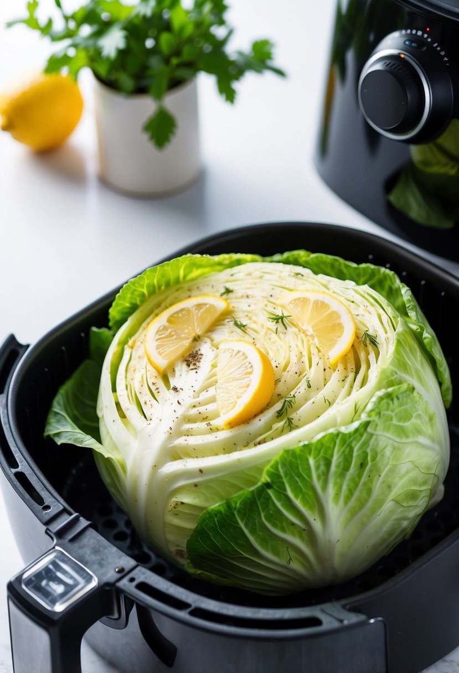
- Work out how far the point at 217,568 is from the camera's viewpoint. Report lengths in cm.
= 71.2
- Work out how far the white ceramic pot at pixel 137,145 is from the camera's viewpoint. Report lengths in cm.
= 97.0
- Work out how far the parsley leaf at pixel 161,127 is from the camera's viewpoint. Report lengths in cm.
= 93.0
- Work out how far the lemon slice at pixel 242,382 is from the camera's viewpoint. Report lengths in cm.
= 71.5
